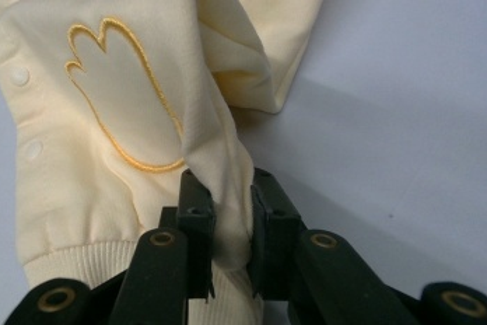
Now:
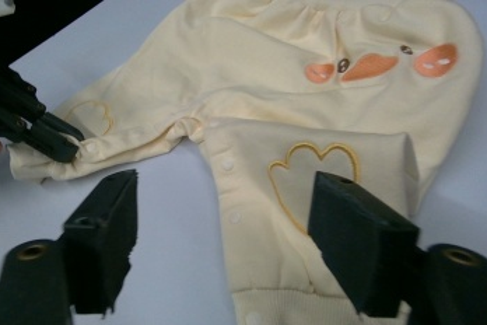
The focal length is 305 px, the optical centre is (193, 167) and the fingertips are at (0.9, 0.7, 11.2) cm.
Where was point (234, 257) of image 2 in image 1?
[27, 209]
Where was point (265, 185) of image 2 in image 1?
[78, 100]
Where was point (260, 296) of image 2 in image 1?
[62, 259]
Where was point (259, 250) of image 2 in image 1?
[64, 193]
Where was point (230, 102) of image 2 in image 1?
out of view
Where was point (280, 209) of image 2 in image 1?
[99, 130]
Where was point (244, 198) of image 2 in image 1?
[51, 123]
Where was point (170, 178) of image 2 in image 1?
out of view
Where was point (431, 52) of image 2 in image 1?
out of view
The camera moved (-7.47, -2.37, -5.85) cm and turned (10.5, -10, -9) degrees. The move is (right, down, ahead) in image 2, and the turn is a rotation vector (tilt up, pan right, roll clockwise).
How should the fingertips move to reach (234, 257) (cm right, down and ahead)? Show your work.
Match in image 1: (27, 209)
Lens distortion: small
Corrected for the turn = (27, 209) rotated by (-10.5, 10, 9) degrees = (78, 241)
Shift in x = 78 - 234 = -156 px
Pixels from centre = 78 - 193 = -115 px
Depth = (focal length * move right - pixels from centre * move ahead) / shift = (305 * (-7.47) - (-115) * (-5.85)) / (-156) = (-2278.35 - 672.75) / (-156) = -2951.1 / (-156) = 18.9 cm
Right of the camera = (x - centre x) * depth / focal length = (234 - 193) * 18.9 / 305 = 2.5 cm
Down from the camera = (y - centre y) * depth / focal length = (257 - 167) * 18.9 / 305 = 5.6 cm
Offset = (right, down, depth) - fingertips = (2.5, 5.6, 18.9) - (0.9, 0.7, 11.2) = (1.6, 4.9, 7.7) cm
Is that point where the fingertips would close? no
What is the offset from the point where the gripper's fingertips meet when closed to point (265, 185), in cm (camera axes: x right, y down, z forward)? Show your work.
Match in image 1: (78, 100)
Lens distortion: small
Corrected for the turn = (78, 100) rotated by (-10.5, 10, 9) degrees = (144, 147)
Shift in x = 144 - 265 = -121 px
Pixels from centre = 144 - 193 = -49 px
Depth = (focal length * move right - pixels from centre * move ahead) / shift = (305 * (-7.47) - (-49) * (-5.85)) / (-121) = (-2278.35 - 286.65) / (-121) = -2565 / (-121) = 21.2 cm
Right of the camera = (x - centre x) * depth / focal length = (265 - 193) * 21.2 / 305 = 5.0 cm
Down from the camera = (y - centre y) * depth / focal length = (185 - 167) * 21.2 / 305 = 1.3 cm
Offset = (right, down, depth) - fingertips = (5.0, 1.3, 21.2) - (0.9, 0.7, 11.2) = (4.1, 0.6, 10.0) cm
Is that point where the fingertips would close? no
